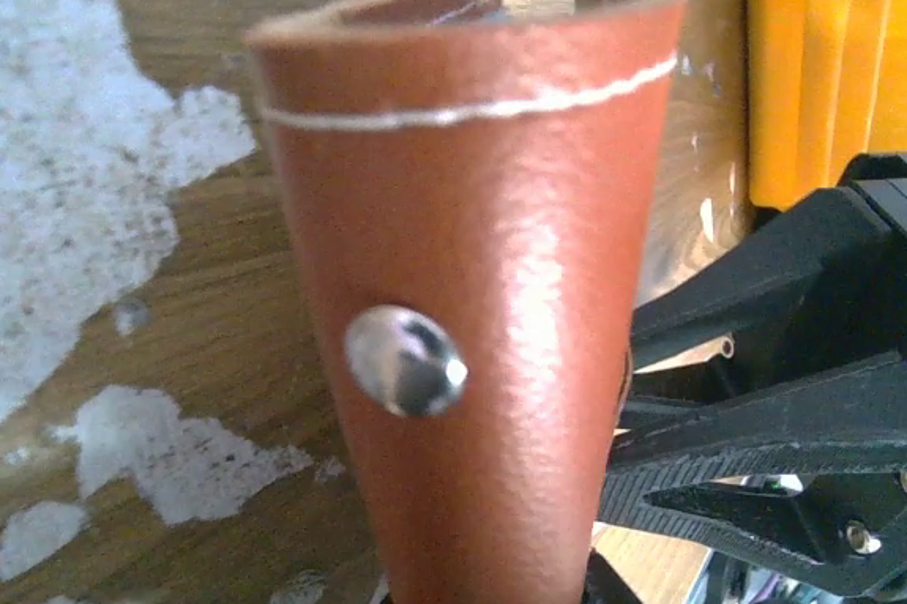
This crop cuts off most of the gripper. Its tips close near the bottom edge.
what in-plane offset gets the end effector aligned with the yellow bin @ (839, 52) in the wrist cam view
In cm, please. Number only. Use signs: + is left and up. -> -10.7, +7.9
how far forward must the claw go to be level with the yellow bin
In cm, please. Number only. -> 14.8
